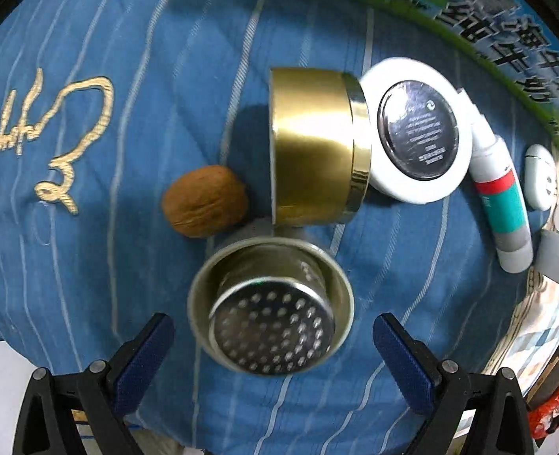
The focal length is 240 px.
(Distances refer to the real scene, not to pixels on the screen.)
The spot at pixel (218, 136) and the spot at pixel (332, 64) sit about 6.5cm from each other.
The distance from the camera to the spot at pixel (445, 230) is 11.2cm.
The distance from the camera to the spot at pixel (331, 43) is 9.3cm.
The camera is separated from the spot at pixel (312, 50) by 9.4cm.
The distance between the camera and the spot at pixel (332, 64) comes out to 9.6cm.
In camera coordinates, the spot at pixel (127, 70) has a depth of 9.4cm.
